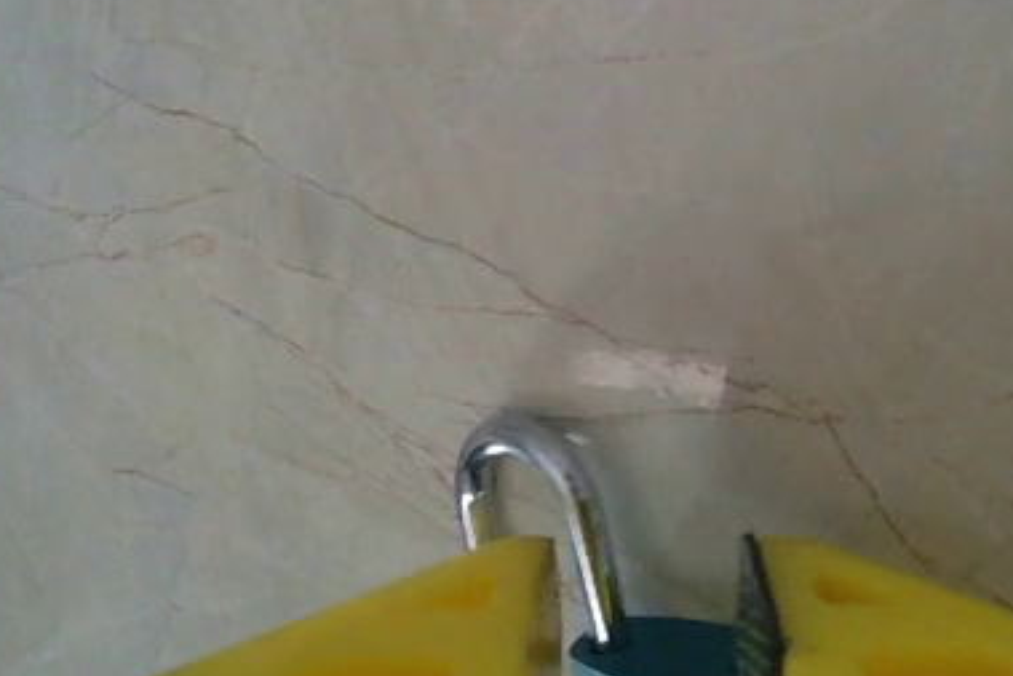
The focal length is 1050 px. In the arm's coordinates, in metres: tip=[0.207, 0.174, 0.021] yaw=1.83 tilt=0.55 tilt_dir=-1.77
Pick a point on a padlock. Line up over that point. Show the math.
Padlock: at (656, 674)
Going straight down, the gripper lands at: (719, 518)
Gap right in the picture ~ -0.003 m
Gap up in the picture ~ -0.015 m
Picture right, in the arm's axes = (cos(yaw), sin(yaw)) = (cos(1.83), sin(1.83)) = (-0.256, 0.967)
Picture up, in the arm's axes = (-sin(yaw), cos(yaw)) = (-0.967, -0.256)
Move = gap right * picture right + gap up * picture up = -0.003 * (-0.256, 0.967) + (-0.015) * (-0.967, -0.256) = (0.015, 0.001) m
Target = tip + move = (0.207, 0.174) + (0.015, 0.001) = (0.222, 0.175) m
Length of the move = sqrt(0.015**2 + 0.001**2) = 0.015 m
Lined up already (within 0.02 m)? 0.015 < 0.02, so yes
